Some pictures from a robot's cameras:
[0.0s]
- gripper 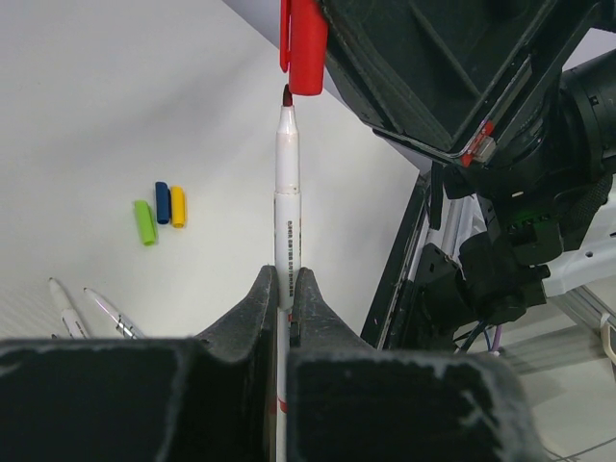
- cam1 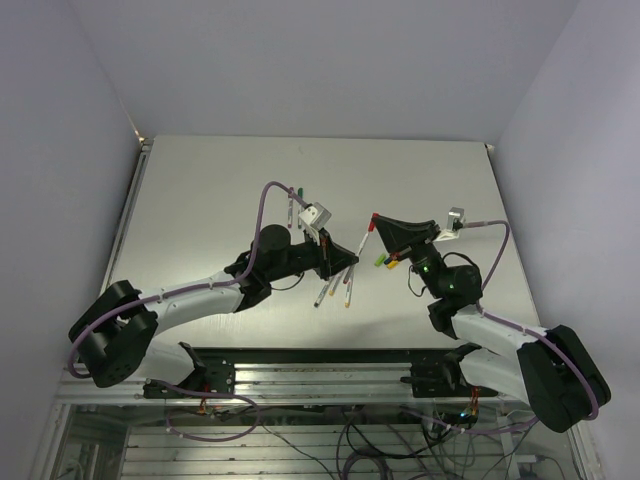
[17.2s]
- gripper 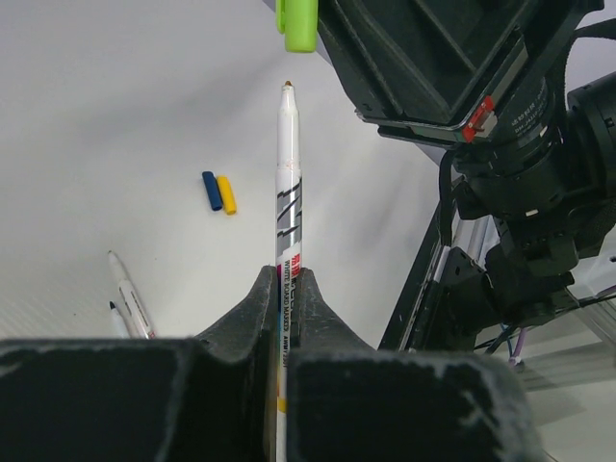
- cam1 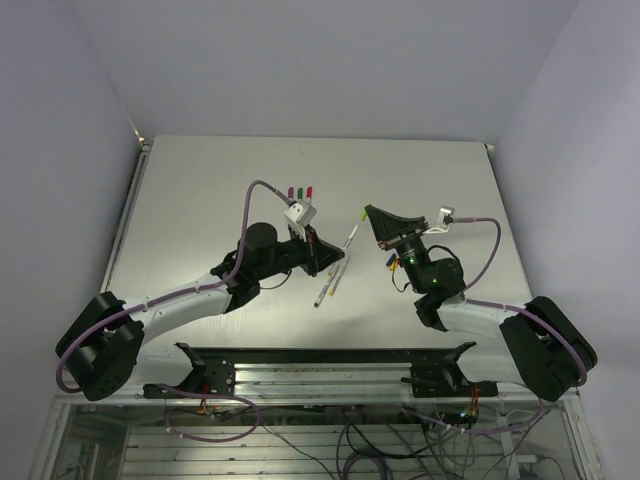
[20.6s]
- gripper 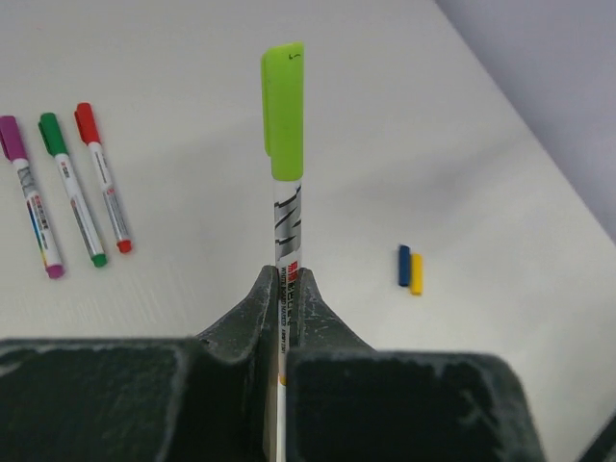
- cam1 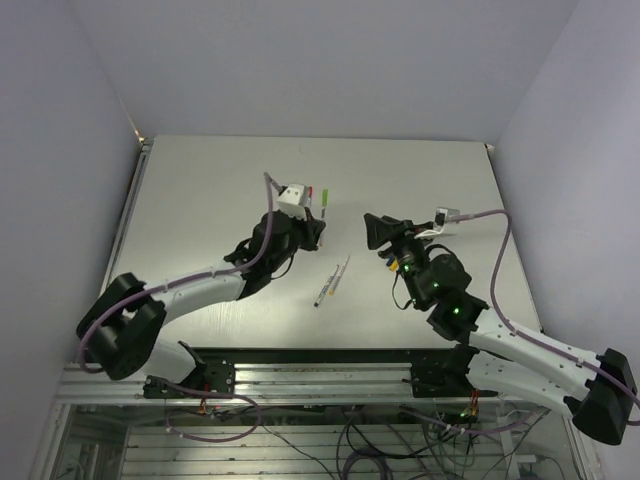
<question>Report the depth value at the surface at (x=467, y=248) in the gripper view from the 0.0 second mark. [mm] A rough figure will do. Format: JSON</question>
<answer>{"estimate_mm": 403}</answer>
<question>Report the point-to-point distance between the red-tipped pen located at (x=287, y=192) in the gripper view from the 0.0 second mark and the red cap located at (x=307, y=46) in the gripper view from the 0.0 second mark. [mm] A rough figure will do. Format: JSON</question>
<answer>{"estimate_mm": 46}</answer>
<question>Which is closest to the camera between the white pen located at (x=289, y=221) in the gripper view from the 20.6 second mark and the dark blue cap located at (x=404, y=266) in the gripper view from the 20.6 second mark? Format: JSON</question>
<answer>{"estimate": "white pen"}</answer>
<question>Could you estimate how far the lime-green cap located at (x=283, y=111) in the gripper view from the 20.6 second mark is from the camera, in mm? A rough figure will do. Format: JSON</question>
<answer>{"estimate_mm": 115}</answer>
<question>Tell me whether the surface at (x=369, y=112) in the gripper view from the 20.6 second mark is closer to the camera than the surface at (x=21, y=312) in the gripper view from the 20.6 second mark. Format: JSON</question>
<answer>{"estimate": false}</answer>
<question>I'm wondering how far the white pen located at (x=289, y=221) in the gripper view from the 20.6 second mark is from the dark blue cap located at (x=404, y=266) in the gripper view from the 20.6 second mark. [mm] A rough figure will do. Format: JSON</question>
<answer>{"estimate_mm": 266}</answer>
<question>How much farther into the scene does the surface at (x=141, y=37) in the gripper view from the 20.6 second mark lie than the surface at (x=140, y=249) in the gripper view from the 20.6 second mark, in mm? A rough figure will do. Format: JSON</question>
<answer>{"estimate_mm": 89}</answer>
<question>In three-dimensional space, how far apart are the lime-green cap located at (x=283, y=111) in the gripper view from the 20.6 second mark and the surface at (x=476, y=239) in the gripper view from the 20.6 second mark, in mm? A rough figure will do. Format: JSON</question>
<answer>{"estimate_mm": 384}</answer>
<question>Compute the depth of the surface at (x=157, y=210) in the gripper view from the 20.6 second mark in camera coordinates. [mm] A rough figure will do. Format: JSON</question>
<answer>{"estimate_mm": 316}</answer>
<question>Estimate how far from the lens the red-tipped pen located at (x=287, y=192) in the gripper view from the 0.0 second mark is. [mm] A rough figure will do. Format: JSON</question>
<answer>{"estimate_mm": 129}</answer>
